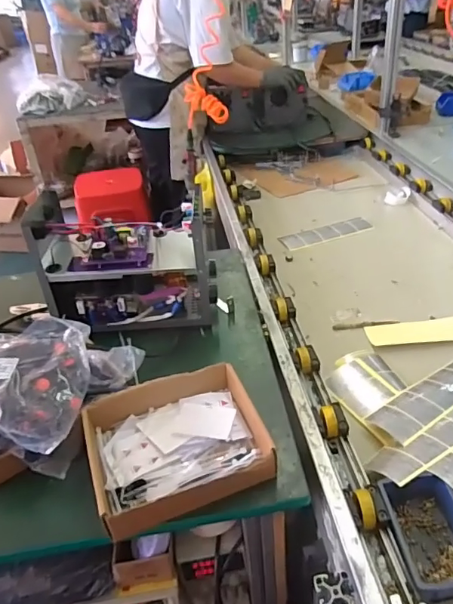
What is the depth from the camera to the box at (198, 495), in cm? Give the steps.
Edge pixels: (92, 486), (261, 416)
True size parallel to the image plane ≈ 23.8 cm
Size in the image = √((261 - 92)² + (486 - 416)²) = 183 px
Focal length ≈ 480 px
Depth = focal length · true size / size in the image = 480 · 23.8 / 183 = 62.4 cm
